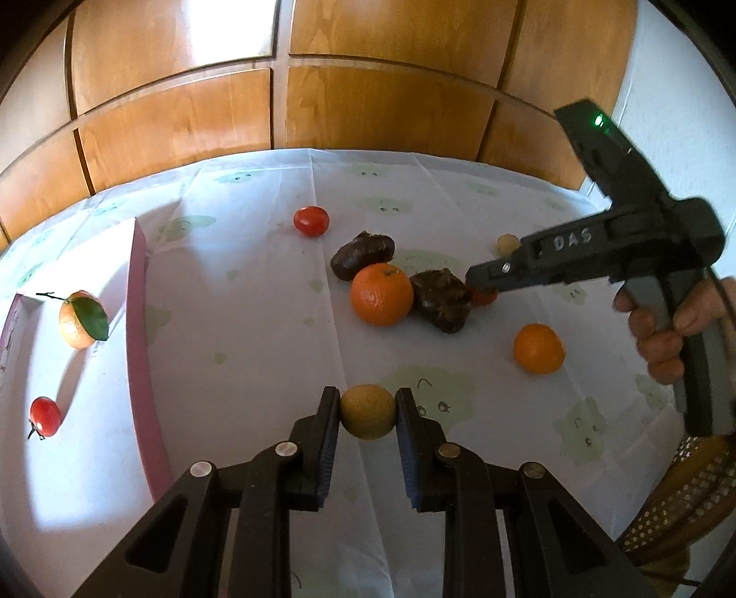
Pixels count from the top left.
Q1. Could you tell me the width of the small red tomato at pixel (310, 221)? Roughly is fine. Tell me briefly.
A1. Maybe 3 cm.

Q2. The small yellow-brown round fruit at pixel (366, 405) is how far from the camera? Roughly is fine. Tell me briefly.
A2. 10 cm from the camera.

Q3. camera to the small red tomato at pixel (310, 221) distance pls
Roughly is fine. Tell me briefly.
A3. I'd say 22 cm.

